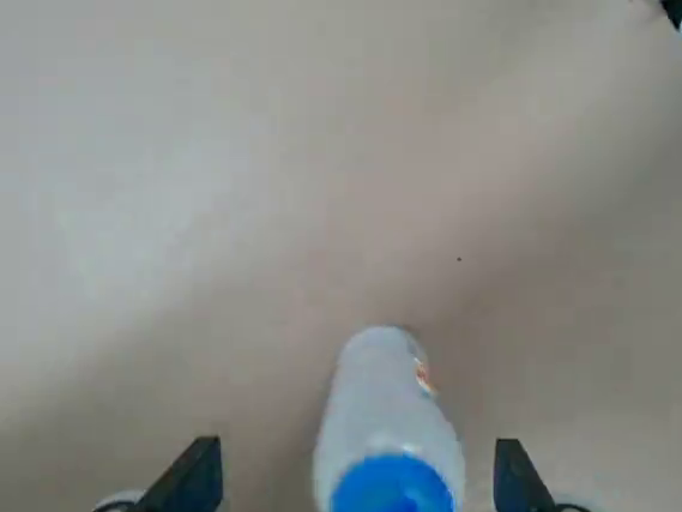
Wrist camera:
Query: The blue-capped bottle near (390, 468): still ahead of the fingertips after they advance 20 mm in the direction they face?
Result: Yes
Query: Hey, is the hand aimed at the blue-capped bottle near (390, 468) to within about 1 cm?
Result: No
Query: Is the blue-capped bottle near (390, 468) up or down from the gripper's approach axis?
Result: Down
